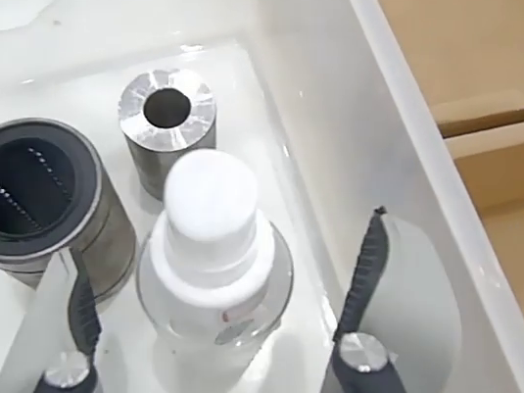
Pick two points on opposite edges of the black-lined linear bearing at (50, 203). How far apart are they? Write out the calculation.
True size ≈ 4.9 cm
Endpoints: (11, 274), (86, 138)
Apparent size = sqrt((86 - 11)^2 + (274 - 138)^2) = 155 px
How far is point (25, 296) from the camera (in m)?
0.208
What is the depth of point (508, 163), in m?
0.168
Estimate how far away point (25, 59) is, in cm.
22.8
